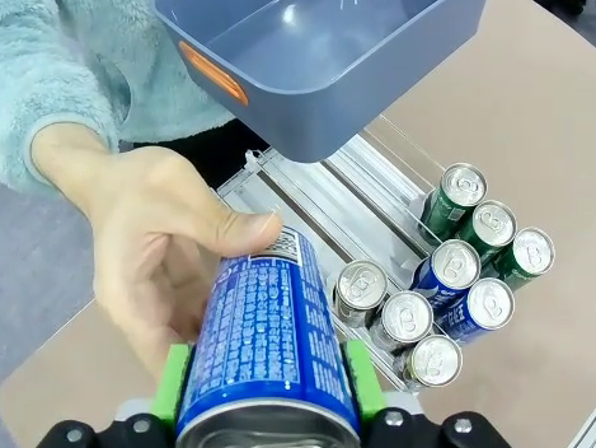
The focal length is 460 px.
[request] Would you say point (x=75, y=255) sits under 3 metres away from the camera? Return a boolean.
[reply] True
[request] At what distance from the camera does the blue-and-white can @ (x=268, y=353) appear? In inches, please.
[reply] 4.5 inches
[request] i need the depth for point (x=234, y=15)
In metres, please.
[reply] 0.418 metres
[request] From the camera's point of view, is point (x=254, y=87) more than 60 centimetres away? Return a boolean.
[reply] False
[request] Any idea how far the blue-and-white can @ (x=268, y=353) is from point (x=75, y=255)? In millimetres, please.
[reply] 1654 millimetres
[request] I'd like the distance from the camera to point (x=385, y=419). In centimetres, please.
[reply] 10.4 centimetres
